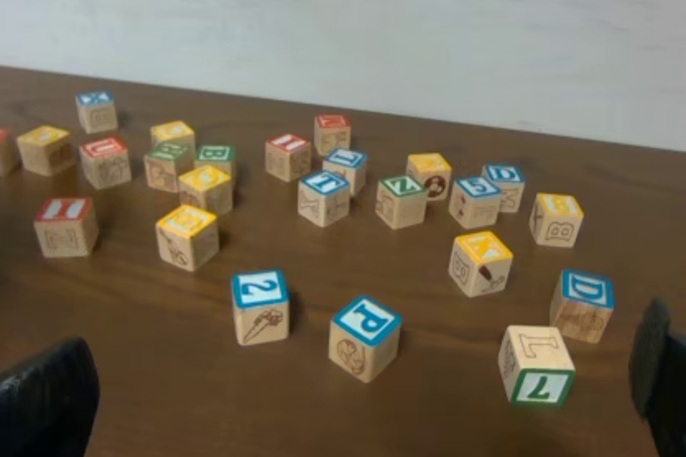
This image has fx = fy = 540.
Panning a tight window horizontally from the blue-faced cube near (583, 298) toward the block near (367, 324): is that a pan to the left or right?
Left
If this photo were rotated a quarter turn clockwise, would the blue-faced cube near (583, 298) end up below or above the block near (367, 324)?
Below
